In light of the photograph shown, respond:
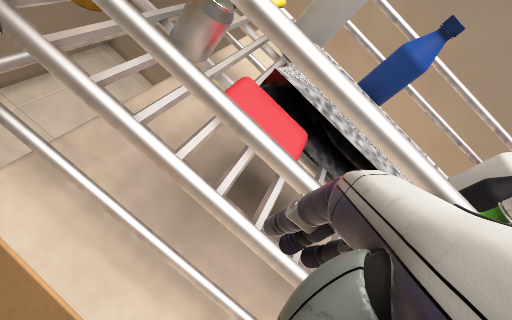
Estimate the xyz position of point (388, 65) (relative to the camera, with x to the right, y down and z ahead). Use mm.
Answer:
(245, -175, 570)

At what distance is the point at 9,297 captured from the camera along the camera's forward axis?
172 mm

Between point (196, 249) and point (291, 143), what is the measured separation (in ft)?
0.892

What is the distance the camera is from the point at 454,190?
22.6 centimetres

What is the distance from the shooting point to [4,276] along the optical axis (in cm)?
16.9

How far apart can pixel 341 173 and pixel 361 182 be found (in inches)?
15.42

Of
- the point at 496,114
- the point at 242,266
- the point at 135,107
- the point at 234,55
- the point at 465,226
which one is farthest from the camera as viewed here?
the point at 496,114

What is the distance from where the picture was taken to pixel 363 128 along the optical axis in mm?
219

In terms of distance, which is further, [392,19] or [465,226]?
[392,19]

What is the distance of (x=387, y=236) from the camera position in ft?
0.262

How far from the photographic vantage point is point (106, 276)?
0.431 metres

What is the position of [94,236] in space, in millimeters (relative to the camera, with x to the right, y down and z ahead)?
(-236, 112, 450)

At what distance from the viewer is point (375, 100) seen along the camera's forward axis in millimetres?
602

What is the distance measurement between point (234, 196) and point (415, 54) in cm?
43.6

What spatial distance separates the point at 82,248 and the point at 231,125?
0.322 metres

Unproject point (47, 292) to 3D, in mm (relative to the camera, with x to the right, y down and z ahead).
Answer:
(-112, 71, 165)

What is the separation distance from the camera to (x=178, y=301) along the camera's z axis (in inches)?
18.58

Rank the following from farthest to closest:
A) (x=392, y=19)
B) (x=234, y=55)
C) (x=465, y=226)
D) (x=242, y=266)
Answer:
(x=392, y=19) > (x=242, y=266) > (x=234, y=55) > (x=465, y=226)

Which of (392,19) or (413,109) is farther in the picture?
(413,109)

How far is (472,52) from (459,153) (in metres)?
0.431

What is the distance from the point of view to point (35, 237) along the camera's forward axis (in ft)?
1.330

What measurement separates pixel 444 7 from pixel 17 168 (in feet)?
4.358

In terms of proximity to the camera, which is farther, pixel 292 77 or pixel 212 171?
pixel 212 171
